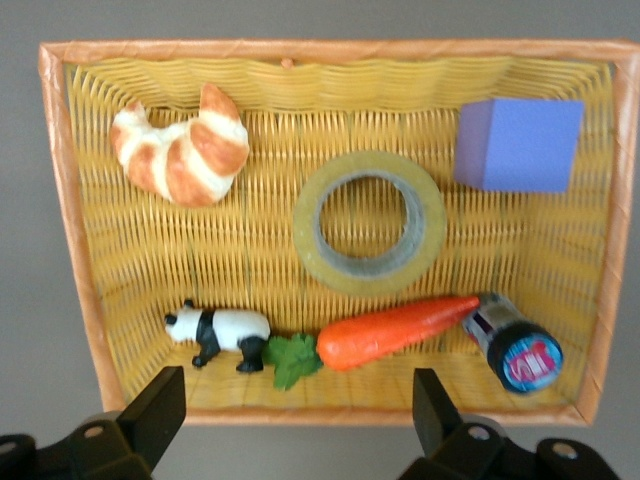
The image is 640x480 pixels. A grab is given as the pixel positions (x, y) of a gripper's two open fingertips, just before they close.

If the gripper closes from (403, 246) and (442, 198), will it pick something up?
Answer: No

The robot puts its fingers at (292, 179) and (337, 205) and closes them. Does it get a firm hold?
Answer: Yes

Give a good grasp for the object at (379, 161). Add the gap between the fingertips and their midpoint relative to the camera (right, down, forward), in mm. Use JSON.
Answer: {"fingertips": [[390, 205], [438, 175]], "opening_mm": 44, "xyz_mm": [72, -43, 308]}

